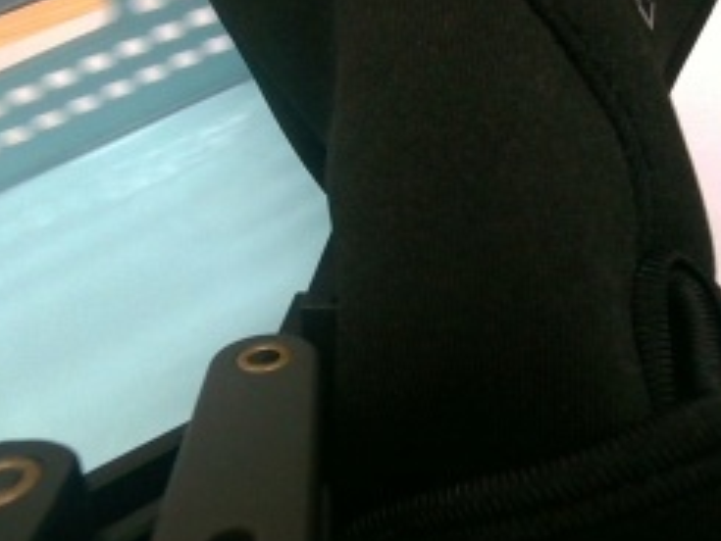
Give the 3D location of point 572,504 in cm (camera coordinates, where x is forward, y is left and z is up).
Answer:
(6.5, -2.2, -2.5)

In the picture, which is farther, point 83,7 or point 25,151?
point 83,7

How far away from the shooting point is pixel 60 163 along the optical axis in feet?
0.967

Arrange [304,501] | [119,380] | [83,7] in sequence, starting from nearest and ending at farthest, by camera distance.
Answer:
[304,501]
[119,380]
[83,7]

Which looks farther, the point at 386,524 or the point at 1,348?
the point at 1,348

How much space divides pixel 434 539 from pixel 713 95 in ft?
0.852

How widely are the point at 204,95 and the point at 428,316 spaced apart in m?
0.249

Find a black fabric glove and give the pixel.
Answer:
[492,145]

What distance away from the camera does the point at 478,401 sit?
0.072 metres

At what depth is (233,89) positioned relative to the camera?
0.297 meters

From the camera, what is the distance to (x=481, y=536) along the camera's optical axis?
0.066 meters

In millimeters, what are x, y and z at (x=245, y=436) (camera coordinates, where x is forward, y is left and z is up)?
(67, 11, -17)

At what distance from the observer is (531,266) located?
0.236 ft

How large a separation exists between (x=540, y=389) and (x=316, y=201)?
0.677 ft

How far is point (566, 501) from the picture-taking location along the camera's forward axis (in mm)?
65

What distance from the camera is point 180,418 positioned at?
0.789 ft

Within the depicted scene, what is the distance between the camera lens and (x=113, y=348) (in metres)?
0.257

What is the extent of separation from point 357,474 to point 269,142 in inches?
8.87
